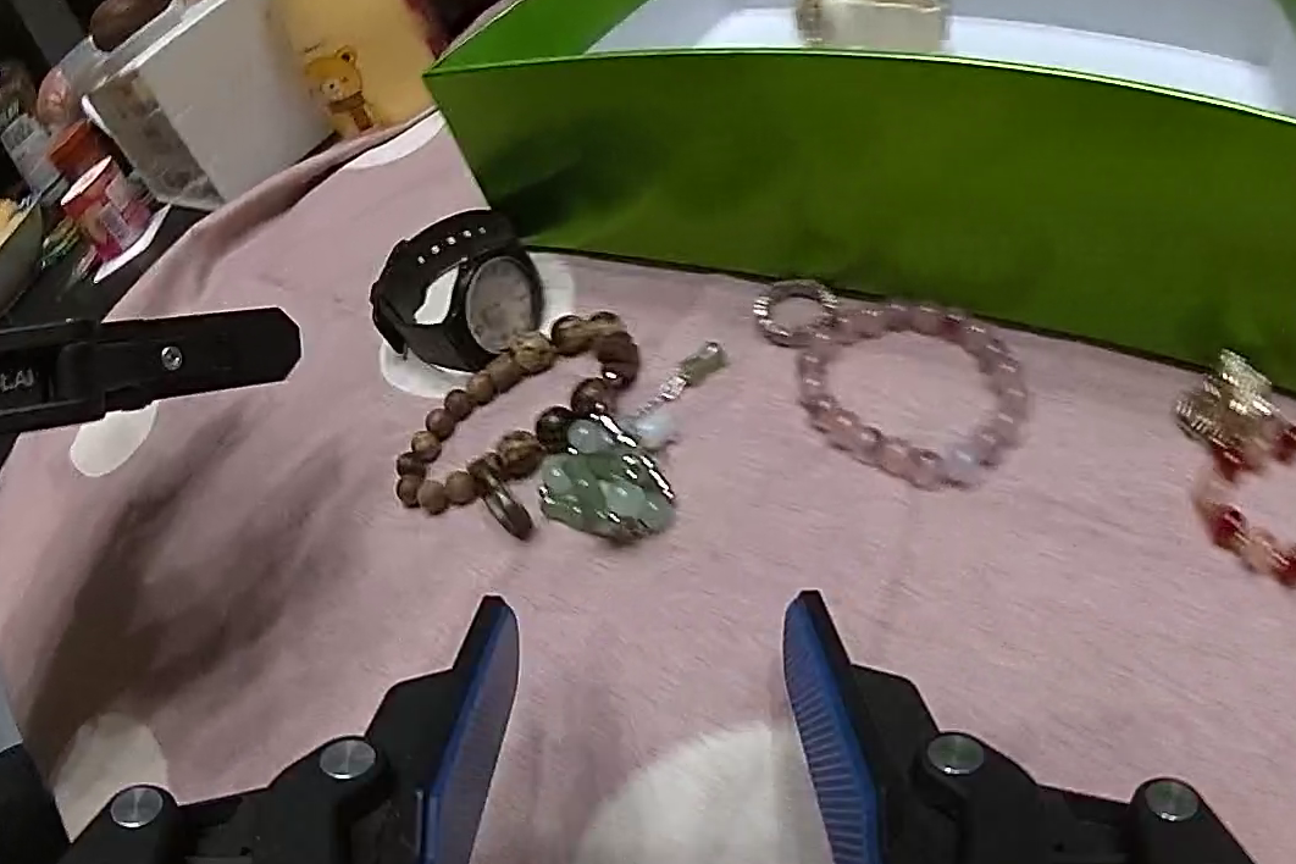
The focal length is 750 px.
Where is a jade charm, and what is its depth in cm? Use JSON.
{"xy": [602, 486], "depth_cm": 17.3}
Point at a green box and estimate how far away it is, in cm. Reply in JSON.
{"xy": [1252, 211], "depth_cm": 11.5}
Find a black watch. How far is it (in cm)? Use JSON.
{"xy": [493, 299], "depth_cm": 21.5}
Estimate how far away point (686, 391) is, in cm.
19.7
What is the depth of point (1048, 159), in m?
0.136
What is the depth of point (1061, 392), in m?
0.163
